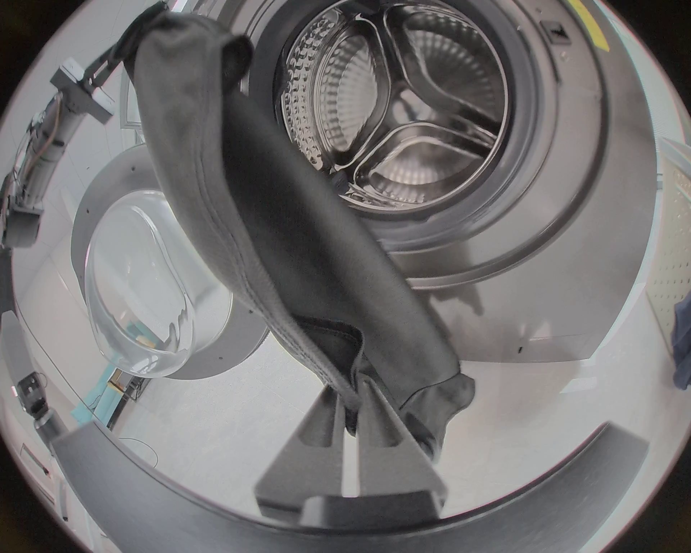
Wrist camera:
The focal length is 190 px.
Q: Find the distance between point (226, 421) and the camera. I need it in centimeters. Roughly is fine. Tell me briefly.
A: Looking through the camera, point (226, 421) is about 51 centimeters away.
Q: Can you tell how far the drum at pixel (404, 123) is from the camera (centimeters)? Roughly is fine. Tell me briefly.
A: Along the camera's viewing axis, the drum at pixel (404, 123) is 33 centimeters out.
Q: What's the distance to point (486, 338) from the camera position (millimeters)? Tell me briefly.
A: The camera is separated from point (486, 338) by 256 millimeters.
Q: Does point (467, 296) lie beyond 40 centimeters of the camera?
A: No
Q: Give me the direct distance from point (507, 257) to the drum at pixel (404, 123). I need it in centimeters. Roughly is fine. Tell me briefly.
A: As the crow flies, point (507, 257) to the drum at pixel (404, 123) is 36 centimeters.
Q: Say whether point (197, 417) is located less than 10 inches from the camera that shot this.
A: No
